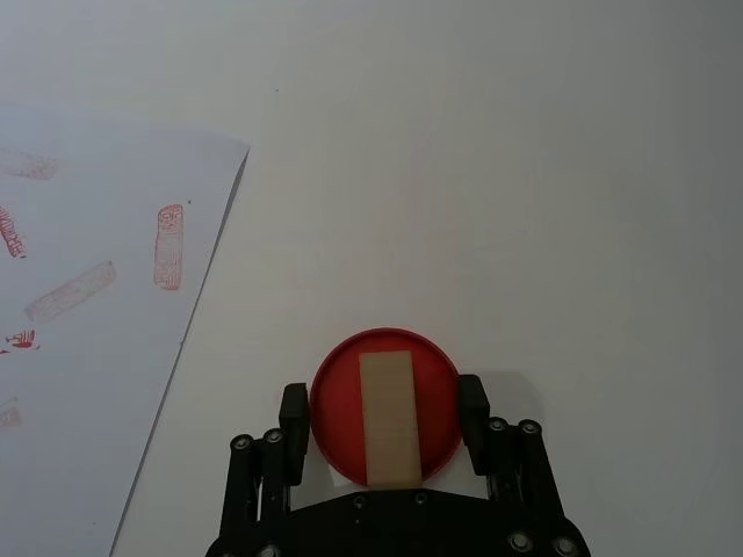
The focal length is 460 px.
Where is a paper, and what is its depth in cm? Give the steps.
Location: (112, 208)
Edge pixels: (123, 124), (123, 510)
Size in the image = 510 − 124 = 386 px
Actual size ≈ 19.3 cm
Depth = focal length × actual size / size in the image = 460 × 19.3 / 386 = 23.0 cm
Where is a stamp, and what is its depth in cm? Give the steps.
Location: (73, 293)
Edge pixels: (29, 318), (114, 269)
Size in the image = √((114 − 29)² + (318 − 269)²) = 98 px
Actual size ≈ 4.5 cm
Depth = focal length × actual size / size in the image = 460 × 4.5 / 98 = 21.1 cm
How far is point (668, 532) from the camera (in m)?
0.20
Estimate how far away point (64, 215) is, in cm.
23.0
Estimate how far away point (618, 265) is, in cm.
23.2
